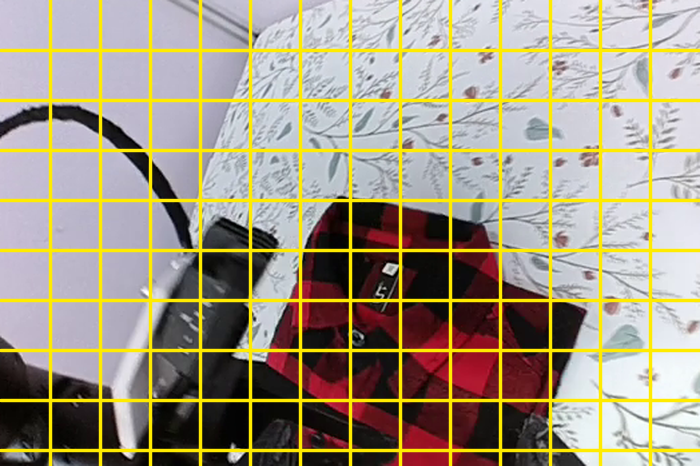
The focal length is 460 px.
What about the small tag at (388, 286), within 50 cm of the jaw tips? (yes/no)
yes
